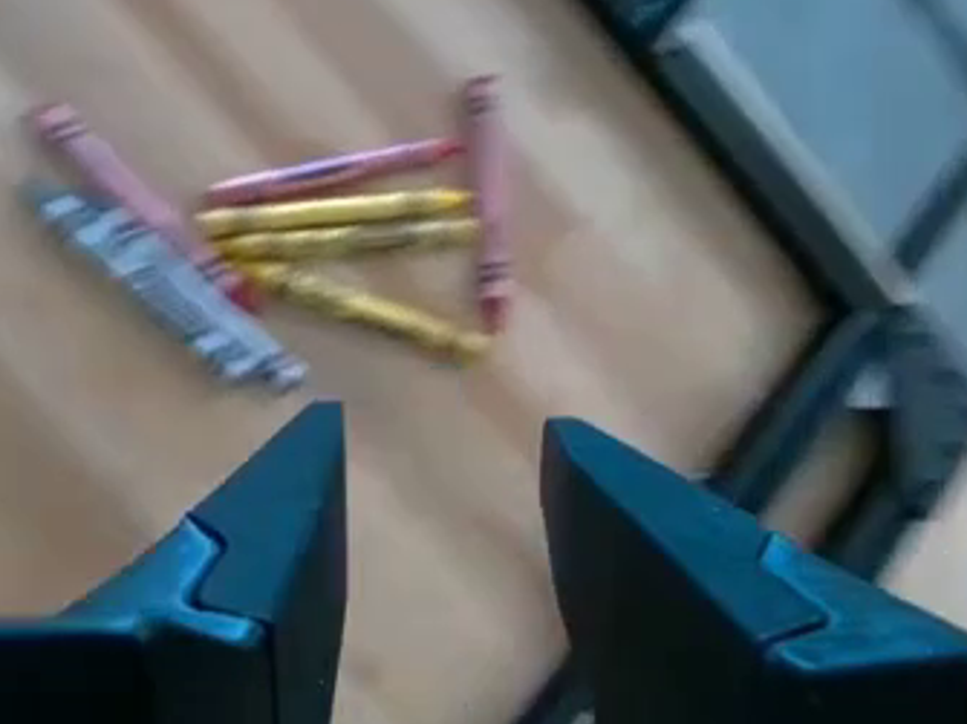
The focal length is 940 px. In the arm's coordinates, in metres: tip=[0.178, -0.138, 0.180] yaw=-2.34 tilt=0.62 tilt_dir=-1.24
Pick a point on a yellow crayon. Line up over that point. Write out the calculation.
Yellow crayon: pixel (310, 289)
Spot straight below the gripper: (219, 460)
Error right in the picture ≈ 0.027 m
Error up in the picture ≈ 0.054 m
Picture right, in the arm's axes = (cos(yaw), sin(yaw)) = (cos(-2.34), sin(-2.34)) = (-0.696, -0.718)
Picture up, in the arm's axes = (-sin(yaw), cos(yaw)) = (0.718, -0.696)
Move = error right × picture right + error up × picture up = 0.027 × (-0.696, -0.718) + 0.054 × (0.718, -0.696) = (0.020, -0.057) m
Goal = tip + move = (0.178, -0.138) + (0.020, -0.057) = (0.198, -0.195) m
Length of the move = √(0.020² + (-0.057)²) = 0.060 m
Lined up already (within 0.02 m)? 0.060 ≥ 0.02, so no
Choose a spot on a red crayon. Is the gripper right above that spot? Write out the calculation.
Red crayon: pixel (59, 128)
Spot straight below the gripper: (219, 460)
Error right in the picture ≈ -0.053 m
Error up in the picture ≈ 0.099 m
Picture right, in the arm's axes = (cos(yaw), sin(yaw)) = (cos(-2.34), sin(-2.34)) = (-0.696, -0.718)
Picture up, in the arm's axes = (-sin(yaw), cos(yaw)) = (0.718, -0.696)
Move = error right × picture right + error up × picture up = -0.053 × (-0.696, -0.718) + 0.099 × (0.718, -0.696) = (0.108, -0.031) m
Goal = tip + move = (0.178, -0.138) + (0.108, -0.031) = (0.286, -0.169) m
Length of the move = √(0.108² + (-0.031)²) = 0.112 m
Lined up (within 0.02 m)? 0.112 ≥ 0.02, so no
